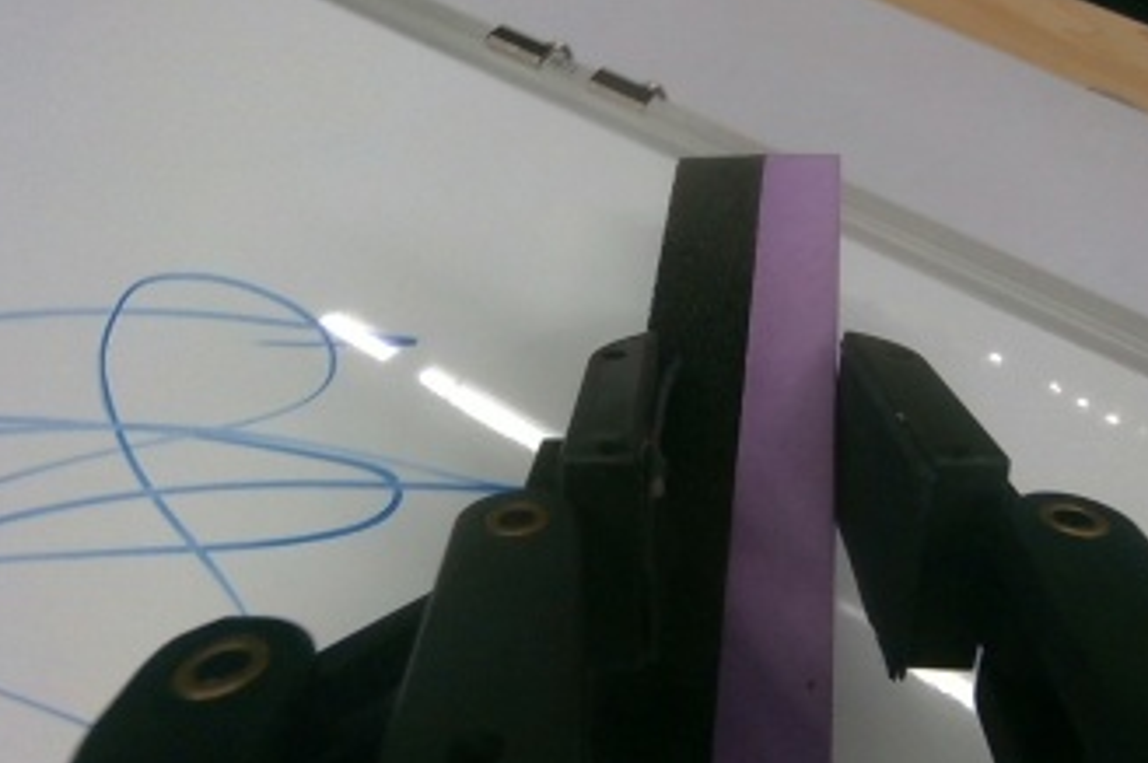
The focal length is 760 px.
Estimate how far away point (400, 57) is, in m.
0.21
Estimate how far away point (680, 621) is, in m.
0.08
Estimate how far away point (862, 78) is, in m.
0.24
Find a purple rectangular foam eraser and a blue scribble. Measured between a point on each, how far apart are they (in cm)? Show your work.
Purple rectangular foam eraser: pixel (771, 747), depth ≈ 7.8 cm
Blue scribble: pixel (379, 474), depth ≈ 14.6 cm
Offset in the image plane ≈ 6.9 cm
Depth offset = 14.6 - 7.8 = 6.8 cm
Total distance = √(offset in the image plane² + depth offset²) = √(6.9² + 6.8²) = 9.7 cm
